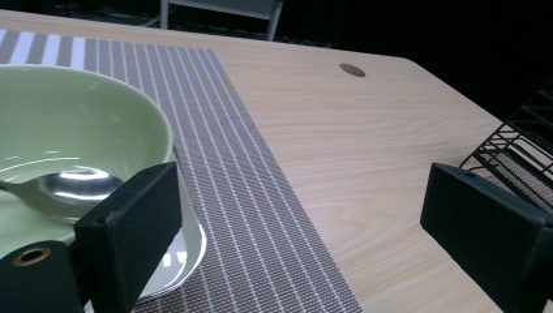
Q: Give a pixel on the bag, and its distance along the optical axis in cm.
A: no bag in view
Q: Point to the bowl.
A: <72, 131>
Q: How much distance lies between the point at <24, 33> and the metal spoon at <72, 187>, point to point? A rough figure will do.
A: around 26 centimetres
